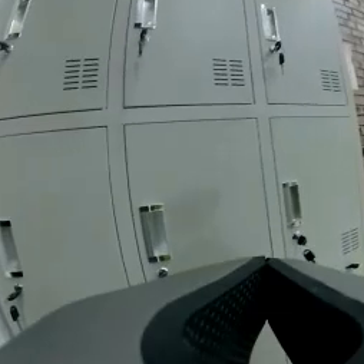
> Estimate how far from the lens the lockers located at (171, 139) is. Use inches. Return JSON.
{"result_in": 16.3}
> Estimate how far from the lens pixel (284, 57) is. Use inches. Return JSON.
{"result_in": 14.9}
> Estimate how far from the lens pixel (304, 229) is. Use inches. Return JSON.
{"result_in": 17.4}
